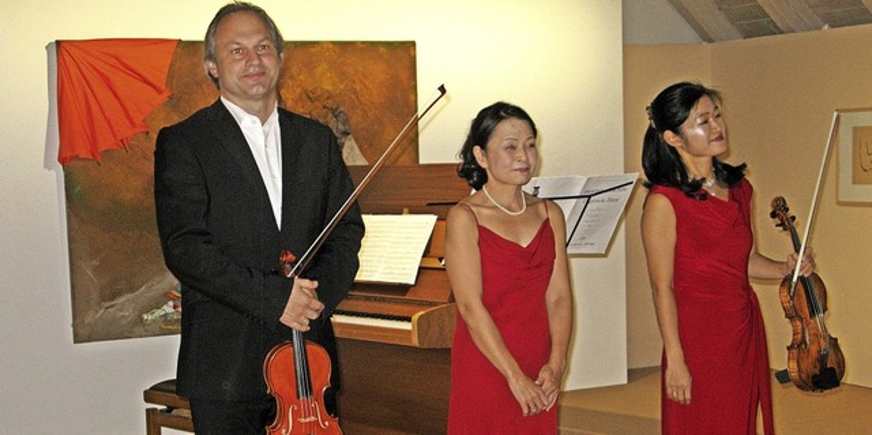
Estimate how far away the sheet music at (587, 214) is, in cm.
434.4
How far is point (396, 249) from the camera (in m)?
4.914
